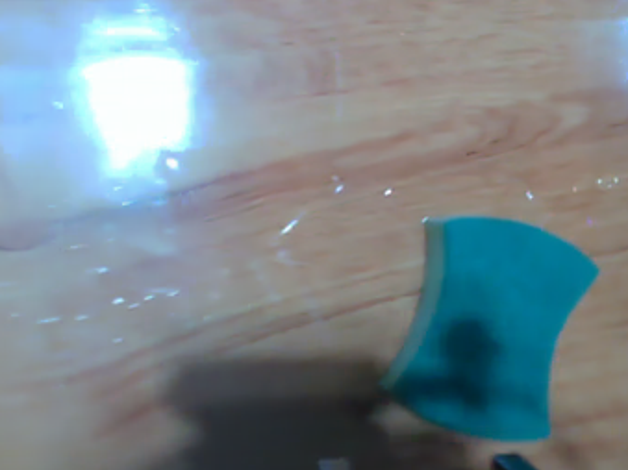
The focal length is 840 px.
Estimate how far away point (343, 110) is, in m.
0.392
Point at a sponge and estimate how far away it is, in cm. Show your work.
Position in the image: (512, 276)
Opposite edges: (462, 431), (517, 223)
Span in the image = sqrt((517 - 462)^2 + (431 - 223)^2) = 215 px
Real span: about 9.8 cm
Distance from the camera = focal length * real span / span in the image = 840 * 9.8 / 215 = 38.3 cm
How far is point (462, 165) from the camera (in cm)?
40.2
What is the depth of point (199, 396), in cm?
39.1
